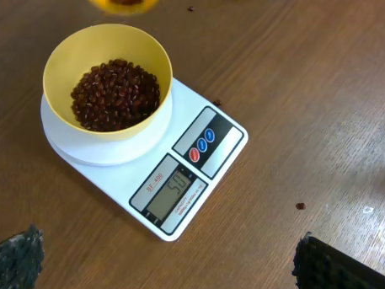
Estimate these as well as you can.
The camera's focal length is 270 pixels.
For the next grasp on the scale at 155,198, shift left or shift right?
Left.
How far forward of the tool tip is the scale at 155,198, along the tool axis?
16.2 cm.
